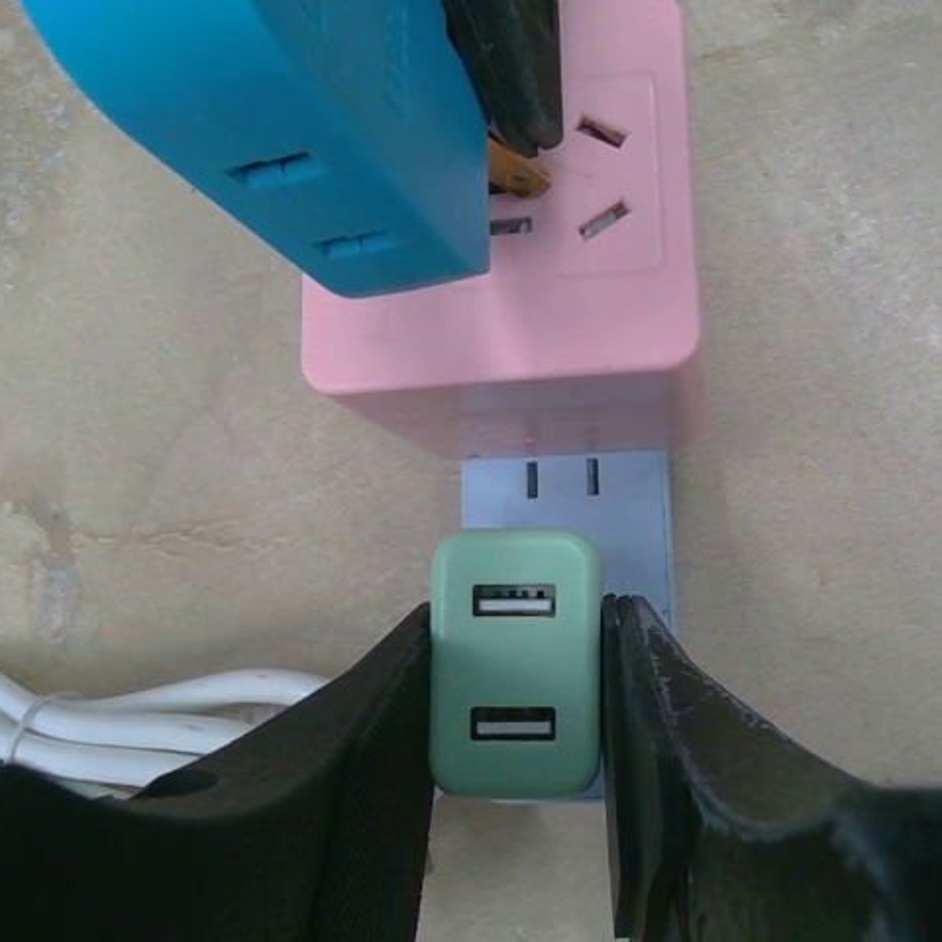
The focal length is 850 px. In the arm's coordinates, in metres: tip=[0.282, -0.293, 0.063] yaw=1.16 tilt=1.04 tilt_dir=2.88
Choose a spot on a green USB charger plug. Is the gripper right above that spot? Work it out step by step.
Green USB charger plug: pixel (517, 664)
Spot straight below the gripper: (537, 616)
Error right in the image ~ 0.004 m
Error up in the image ~ -0.008 m
Image right, in the arm's axes = (cos(yaw), sin(yaw)) = (cos(1.16), sin(1.16)) = (0.399, 0.917)
Image up, in the arm's axes = (-sin(yaw), cos(yaw)) = (-0.917, 0.399)
Move = error right * image right + error up * image up = 0.004 * (0.399, 0.917) + (-0.008) * (-0.917, 0.399) = (0.009, 0.000) m
Goal = tip + move = (0.282, -0.293) + (0.009, 0.000) = (0.291, -0.293) m
Length of the move = sqrt(0.009**2 + 0.000**2) = 0.009 m
Lined up (within 0.02 m)? 0.009 < 0.02, so yes
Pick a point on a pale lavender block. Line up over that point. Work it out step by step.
Pale lavender block: pixel (634, 515)
Spot straight below the gripper: (537, 616)
Error right in the image ~ 0.013 m
Error up in the image ~ 0.020 m
Image right, in the arm's axes = (cos(yaw), sin(yaw)) = (cos(1.16), sin(1.16)) = (0.399, 0.917)
Image up, in the arm's axes = (-sin(yaw), cos(yaw)) = (-0.917, 0.399)
Move = error right * image right + error up * image up = 0.013 * (0.399, 0.917) + 0.020 * (-0.917, 0.399) = (-0.013, 0.020) m
Goal = tip + move = (0.282, -0.293) + (-0.013, 0.020) = (0.269, -0.273) m
Length of the move = sqrt((-0.013)**2 + 0.020**2) = 0.024 m
Already lined up (within 0.02 m)? 0.024 >= 0.02, so no
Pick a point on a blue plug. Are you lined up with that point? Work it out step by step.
Blue plug: pixel (289, 120)
Spot straight below the gripper: (537, 616)
Error right in the image ~ 0.005 m, ignoring height (the point only appears left of the landing spot because of the viewpoint)
Error up in the image ~ 0.035 m
Image right, in the arm's axes = (cos(yaw), sin(yaw)) = (cos(1.16), sin(1.16)) = (0.399, 0.917)
Image up, in the arm's axes = (-sin(yaw), cos(yaw)) = (-0.917, 0.399)
Move = error right * image right + error up * image up = 0.005 * (0.399, 0.917) + 0.035 * (-0.917, 0.399) = (-0.030, 0.019) m
Goal = tip + move = (0.282, -0.293) + (-0.030, 0.019) = (0.252, -0.274) m
Length of the move = sqrt((-0.030)**2 + 0.019**2) = 0.036 m
Lined up (within 0.02 m)? 0.036 >= 0.02, so no
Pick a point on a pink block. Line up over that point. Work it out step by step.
Pink block: pixel (572, 324)
Spot straight below the gripper: (537, 616)
Error right in the image ~ 0.015 m
Error up in the image ~ 0.039 m
Image right, in the arm's axes = (cos(yaw), sin(yaw)) = (cos(1.16), sin(1.16)) = (0.399, 0.917)
Image up, in the arm's axes = (-sin(yaw), cos(yaw)) = (-0.917, 0.399)
Move = error right * image right + error up * image up = 0.015 * (0.399, 0.917) + 0.039 * (-0.917, 0.399) = (-0.030, 0.029) m
Goal = tip + move = (0.282, -0.293) + (-0.030, 0.029) = (0.252, -0.264) m
Length of the move = sqrt((-0.030)**2 + 0.029**2) = 0.042 m
Already lined up (within 0.02 m)? 0.042 >= 0.02, so no
